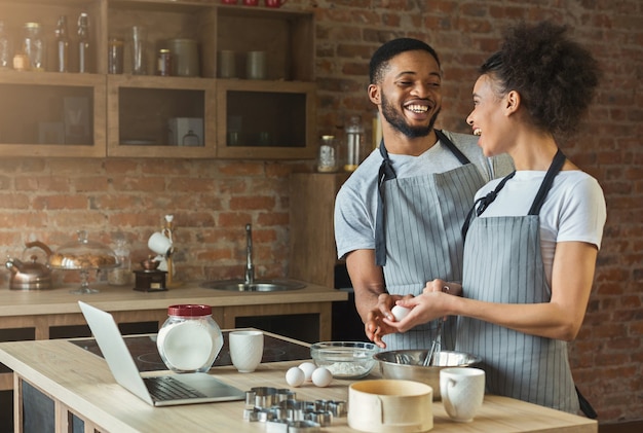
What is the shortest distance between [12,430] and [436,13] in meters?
3.18

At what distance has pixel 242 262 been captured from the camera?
531 centimetres

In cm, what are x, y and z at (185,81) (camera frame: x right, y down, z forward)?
(-66, -66, 481)

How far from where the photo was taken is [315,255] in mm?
5090

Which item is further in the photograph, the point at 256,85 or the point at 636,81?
the point at 636,81

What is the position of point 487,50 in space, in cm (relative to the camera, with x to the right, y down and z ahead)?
(97, -97, 579)

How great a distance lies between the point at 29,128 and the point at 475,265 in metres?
2.76

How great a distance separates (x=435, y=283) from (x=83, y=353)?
1.10 metres

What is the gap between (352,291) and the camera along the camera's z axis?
499cm

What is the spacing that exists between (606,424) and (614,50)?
7.57 ft

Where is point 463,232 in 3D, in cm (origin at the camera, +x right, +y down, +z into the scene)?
(41, 5, 284)

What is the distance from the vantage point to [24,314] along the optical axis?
4172 mm

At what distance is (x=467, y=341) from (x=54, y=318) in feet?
7.53

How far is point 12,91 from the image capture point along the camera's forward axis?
15.0 feet

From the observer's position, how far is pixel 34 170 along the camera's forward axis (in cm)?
485

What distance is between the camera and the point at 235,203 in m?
5.29

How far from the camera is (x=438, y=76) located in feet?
10.7

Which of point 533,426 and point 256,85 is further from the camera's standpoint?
point 256,85

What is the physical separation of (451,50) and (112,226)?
2.17m

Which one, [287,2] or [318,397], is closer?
[318,397]

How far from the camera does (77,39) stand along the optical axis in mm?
4781

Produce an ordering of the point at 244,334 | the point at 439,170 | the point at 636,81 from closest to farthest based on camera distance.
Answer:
the point at 244,334 → the point at 439,170 → the point at 636,81

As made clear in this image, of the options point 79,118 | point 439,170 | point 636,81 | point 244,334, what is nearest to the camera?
point 244,334
